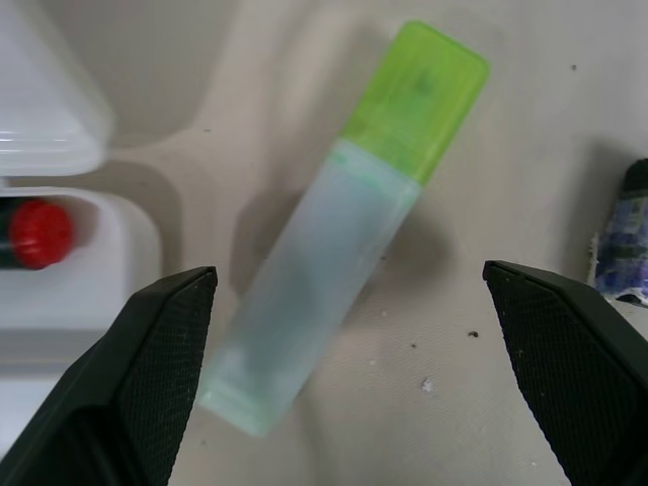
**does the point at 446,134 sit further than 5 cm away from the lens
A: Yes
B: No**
A

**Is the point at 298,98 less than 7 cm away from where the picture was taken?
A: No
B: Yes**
A

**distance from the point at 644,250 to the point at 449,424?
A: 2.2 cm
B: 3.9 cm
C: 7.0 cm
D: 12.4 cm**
C

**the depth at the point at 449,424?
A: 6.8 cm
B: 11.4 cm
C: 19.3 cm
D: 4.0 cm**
B

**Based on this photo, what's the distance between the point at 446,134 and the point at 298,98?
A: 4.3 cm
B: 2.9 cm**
A

